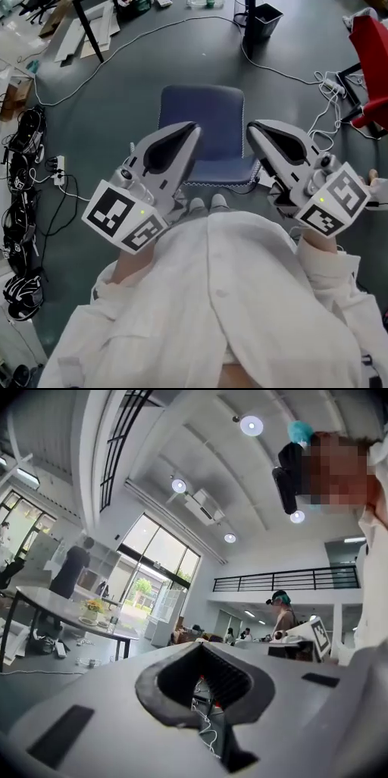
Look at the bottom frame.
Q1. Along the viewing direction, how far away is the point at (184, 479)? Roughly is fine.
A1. 3.47m

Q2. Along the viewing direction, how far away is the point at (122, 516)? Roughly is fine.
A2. 3.53m

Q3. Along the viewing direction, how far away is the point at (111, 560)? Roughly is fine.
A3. 2.33m

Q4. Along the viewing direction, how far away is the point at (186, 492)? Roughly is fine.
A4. 3.64m

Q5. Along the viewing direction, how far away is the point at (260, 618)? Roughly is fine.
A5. 5.69m

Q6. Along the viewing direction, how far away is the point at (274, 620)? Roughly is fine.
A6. 5.30m

